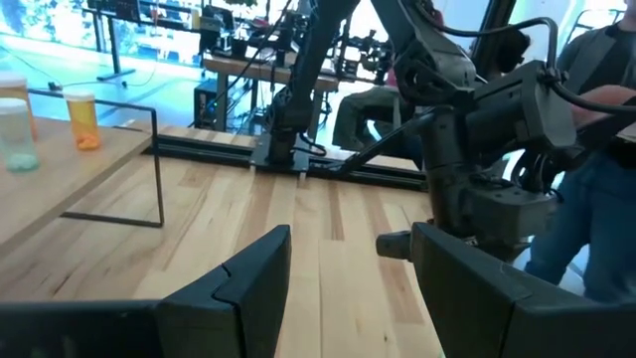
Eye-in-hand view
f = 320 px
- depth of the spot at pixel (349,342) (centimetres): 36
- distance camera to the spot at pixel (35,31) (centimetres): 381
- camera depth of the spot at pixel (185,143) (centimetres): 73
- the spot at pixel (28,48) depth estimate (centimetres): 388
- 3D distance between the spot at pixel (349,342) and the spot at pixel (359,130) (centimetres): 255
- point-to-point distance the spot at pixel (28,48)–the spot at pixel (156,92) (centimetres): 182
- range to the spot at pixel (129,36) (centimetres): 377
